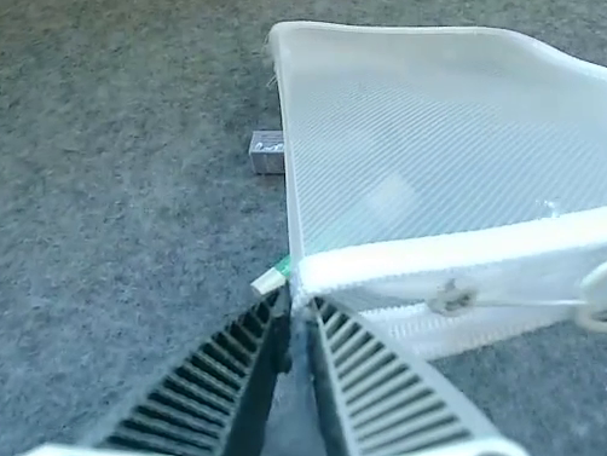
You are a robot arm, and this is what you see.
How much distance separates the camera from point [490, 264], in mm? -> 133
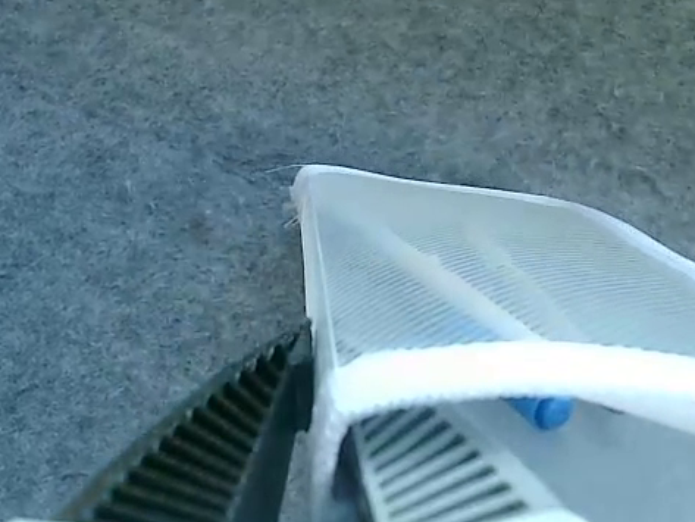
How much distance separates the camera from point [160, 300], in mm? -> 295
